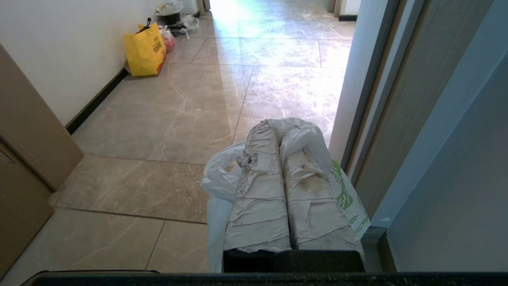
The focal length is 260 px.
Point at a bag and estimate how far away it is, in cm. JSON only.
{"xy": [143, 43], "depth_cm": 142.6}
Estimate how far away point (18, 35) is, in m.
0.96
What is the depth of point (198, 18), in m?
2.24
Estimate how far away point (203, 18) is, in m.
2.25
